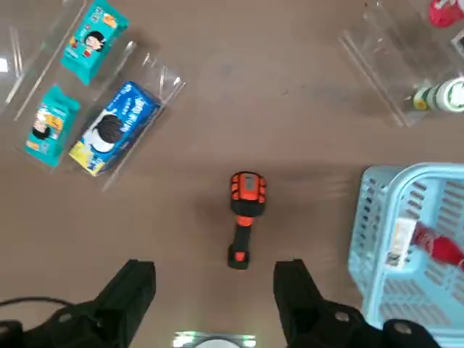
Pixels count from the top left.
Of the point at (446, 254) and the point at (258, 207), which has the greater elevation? The point at (446, 254)
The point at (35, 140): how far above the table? 0.124 m
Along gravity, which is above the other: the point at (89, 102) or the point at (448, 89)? The point at (448, 89)
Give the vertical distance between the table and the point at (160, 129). 0.000 m
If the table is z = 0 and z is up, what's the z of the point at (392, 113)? 0.000 m
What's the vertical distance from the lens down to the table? 0.590 m
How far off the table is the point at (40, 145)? 0.125 m
